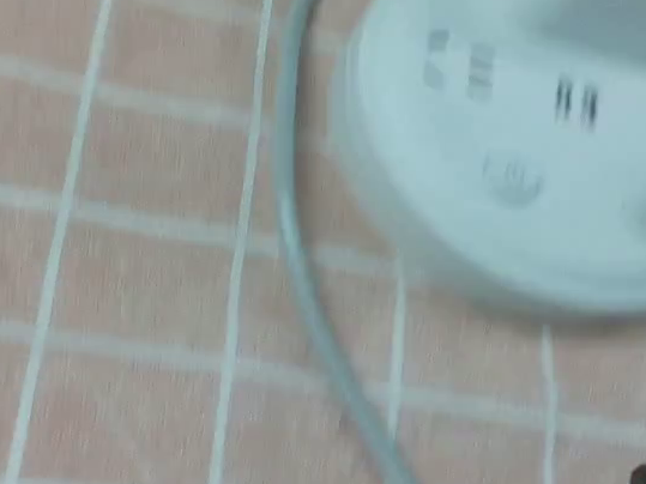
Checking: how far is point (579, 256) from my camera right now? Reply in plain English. From the viewpoint of this photo, point (579, 256) is 30.0 cm away.
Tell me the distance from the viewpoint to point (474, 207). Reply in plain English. The estimated depth of point (474, 207) from the camera is 29.3 cm.
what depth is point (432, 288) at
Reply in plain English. The camera is separated from point (432, 288) by 31.2 cm.
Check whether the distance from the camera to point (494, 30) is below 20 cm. no
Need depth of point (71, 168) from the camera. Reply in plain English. The camera is separated from point (71, 168) by 29.1 cm.
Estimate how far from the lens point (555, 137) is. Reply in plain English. The distance between the lens and point (555, 137) is 31.0 cm.
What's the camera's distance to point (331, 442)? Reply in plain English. The depth of point (331, 442) is 28.6 cm.
